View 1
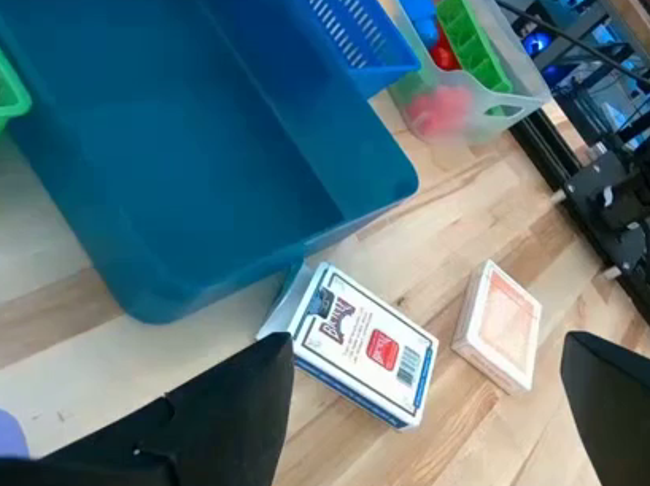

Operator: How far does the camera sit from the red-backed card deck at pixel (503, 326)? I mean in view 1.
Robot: 398 millimetres
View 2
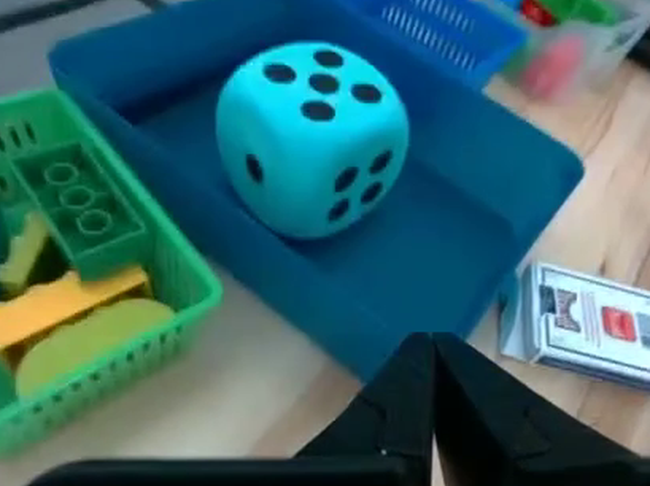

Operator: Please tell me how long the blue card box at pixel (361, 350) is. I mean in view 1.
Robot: 103 millimetres
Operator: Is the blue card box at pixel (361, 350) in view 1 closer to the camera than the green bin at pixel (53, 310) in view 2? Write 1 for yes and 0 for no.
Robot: 0
